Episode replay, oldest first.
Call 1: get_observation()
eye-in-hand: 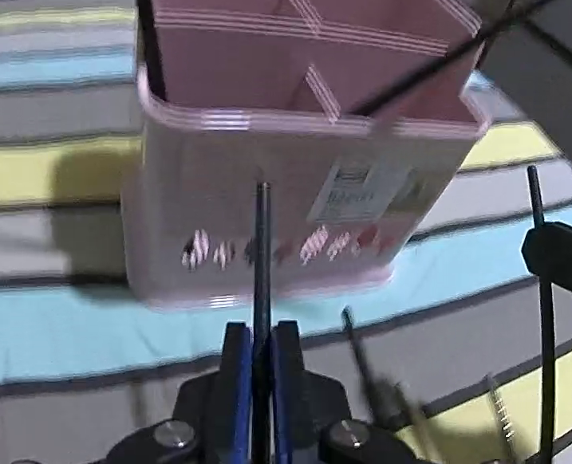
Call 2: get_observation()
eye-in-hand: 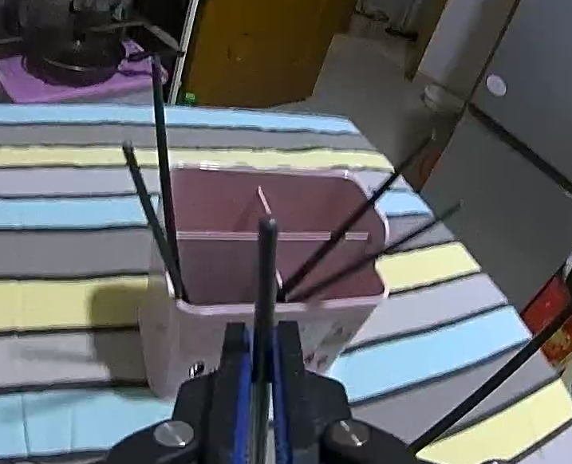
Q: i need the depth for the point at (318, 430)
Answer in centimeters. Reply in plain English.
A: About 8.3 cm.
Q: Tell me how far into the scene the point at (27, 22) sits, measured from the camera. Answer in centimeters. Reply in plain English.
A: Looks like 129.8 cm.
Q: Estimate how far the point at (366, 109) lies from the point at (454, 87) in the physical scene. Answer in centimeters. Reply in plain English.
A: Close to 86.6 cm.
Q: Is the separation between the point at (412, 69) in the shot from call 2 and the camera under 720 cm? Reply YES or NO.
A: YES
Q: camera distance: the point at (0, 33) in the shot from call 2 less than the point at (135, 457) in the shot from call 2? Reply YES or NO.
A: NO
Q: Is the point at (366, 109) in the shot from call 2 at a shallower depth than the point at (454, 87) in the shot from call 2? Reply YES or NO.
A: YES
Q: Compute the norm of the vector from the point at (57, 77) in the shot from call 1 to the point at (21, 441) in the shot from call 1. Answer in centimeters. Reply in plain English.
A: About 24.5 cm, straight-line.
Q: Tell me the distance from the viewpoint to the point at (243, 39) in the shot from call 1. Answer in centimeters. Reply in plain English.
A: Roughly 17.9 cm from the viewpoint.
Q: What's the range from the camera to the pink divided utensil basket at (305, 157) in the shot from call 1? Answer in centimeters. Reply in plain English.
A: Close to 17.6 cm.
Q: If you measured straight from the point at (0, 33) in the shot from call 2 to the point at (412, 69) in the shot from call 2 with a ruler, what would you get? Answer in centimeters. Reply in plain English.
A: About 266.8 cm.
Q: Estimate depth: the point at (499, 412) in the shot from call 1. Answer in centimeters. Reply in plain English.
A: The camera is 23.4 cm from the point at (499, 412) in the shot from call 1.
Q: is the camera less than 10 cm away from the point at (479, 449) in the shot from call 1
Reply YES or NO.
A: NO
